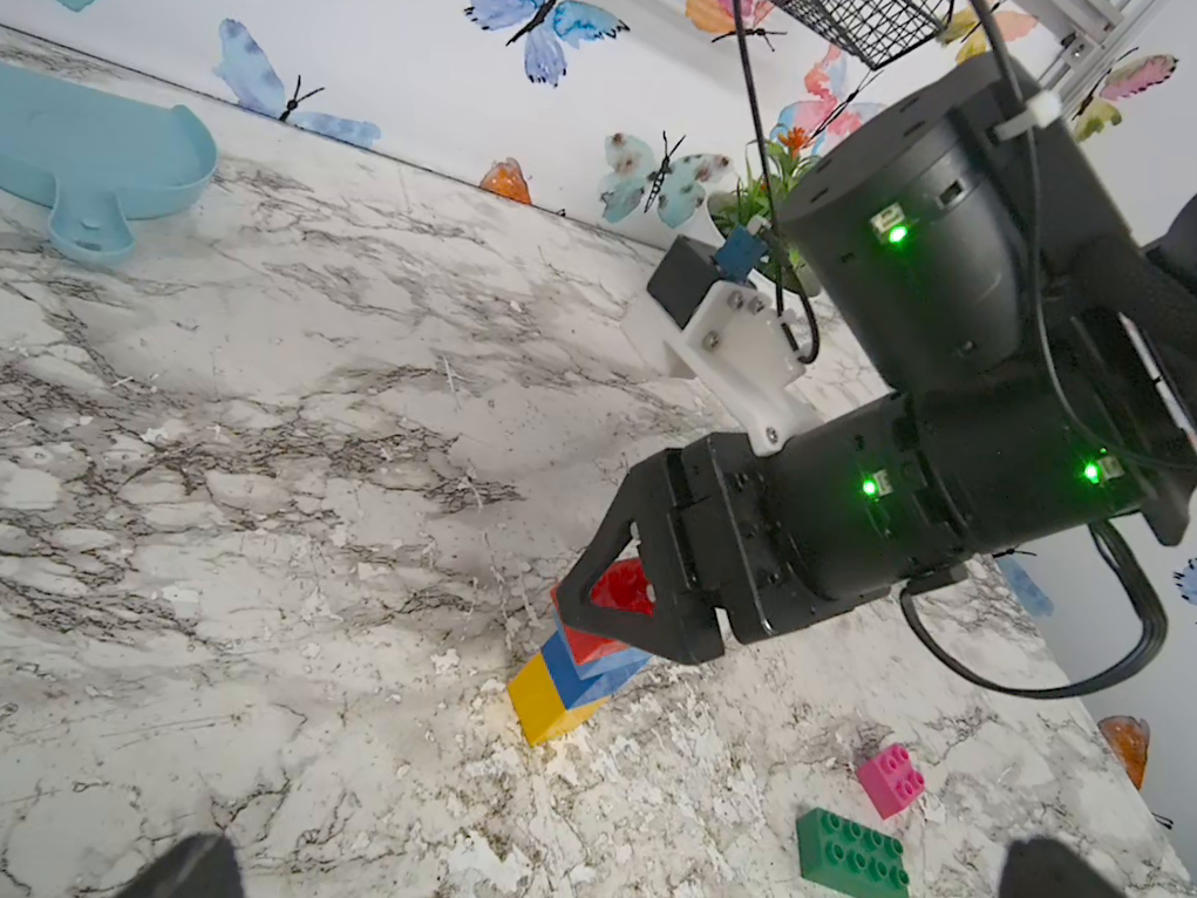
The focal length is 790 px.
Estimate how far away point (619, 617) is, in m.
0.277
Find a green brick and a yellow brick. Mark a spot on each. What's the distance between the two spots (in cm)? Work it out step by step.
Green brick: at (856, 859), depth ≈ 44.0 cm
Yellow brick: at (544, 718), depth ≈ 38.2 cm
Difference across the image ≈ 19.3 cm
Depth difference = 44.0 - 38.2 = 5.8 cm
Total distance = √(difference across the image² + depth difference²) = √(19.3² + 5.8²) = 20.2 cm
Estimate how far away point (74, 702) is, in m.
0.311
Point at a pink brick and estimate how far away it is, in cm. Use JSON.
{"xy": [888, 776], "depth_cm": 49.7}
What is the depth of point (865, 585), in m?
0.245
